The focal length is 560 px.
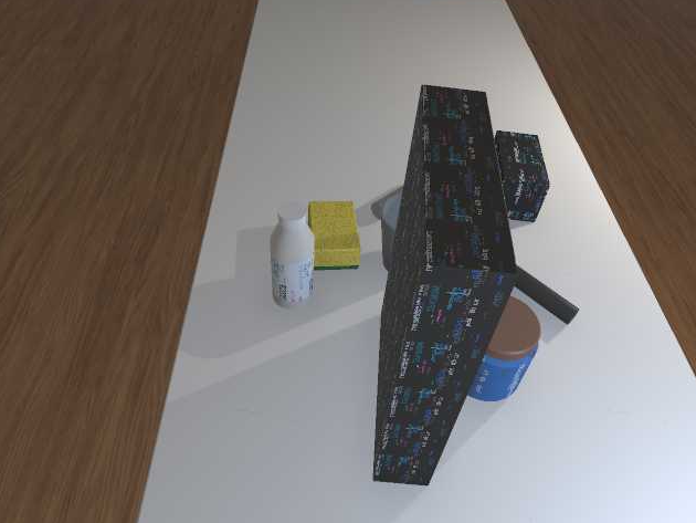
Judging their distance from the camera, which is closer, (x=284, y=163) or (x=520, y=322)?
(x=520, y=322)

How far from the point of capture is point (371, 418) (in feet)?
1.947

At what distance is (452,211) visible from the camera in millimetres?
352

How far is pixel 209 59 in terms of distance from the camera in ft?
8.432

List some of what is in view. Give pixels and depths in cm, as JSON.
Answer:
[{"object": "sponge", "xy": [334, 234], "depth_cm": 72.2}, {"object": "box", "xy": [440, 282], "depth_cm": 32.9}, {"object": "bottle", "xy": [292, 258], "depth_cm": 61.7}]

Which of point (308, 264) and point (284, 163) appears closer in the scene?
point (308, 264)

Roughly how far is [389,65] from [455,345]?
0.866 metres

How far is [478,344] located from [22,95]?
2.444 metres

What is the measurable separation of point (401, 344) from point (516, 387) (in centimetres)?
26.3

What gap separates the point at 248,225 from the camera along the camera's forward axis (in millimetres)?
778

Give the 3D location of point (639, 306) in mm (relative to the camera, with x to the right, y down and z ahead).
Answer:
(386, 60, 722)

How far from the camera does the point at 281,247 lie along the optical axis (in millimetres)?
612

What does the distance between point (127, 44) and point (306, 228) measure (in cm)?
241.0

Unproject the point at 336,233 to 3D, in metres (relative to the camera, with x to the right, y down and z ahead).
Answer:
(-0.015, -0.036, 0.724)

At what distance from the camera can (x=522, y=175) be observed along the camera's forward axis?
0.778 metres

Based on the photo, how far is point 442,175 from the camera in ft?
1.236

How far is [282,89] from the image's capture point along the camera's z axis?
3.357ft
